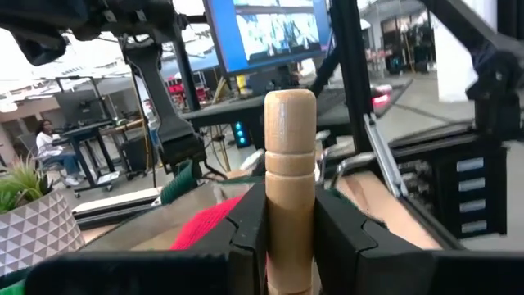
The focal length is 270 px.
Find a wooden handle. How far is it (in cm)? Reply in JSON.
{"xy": [290, 105], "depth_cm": 8.2}
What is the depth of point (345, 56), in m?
0.446
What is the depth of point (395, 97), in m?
0.779
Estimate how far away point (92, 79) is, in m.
4.601
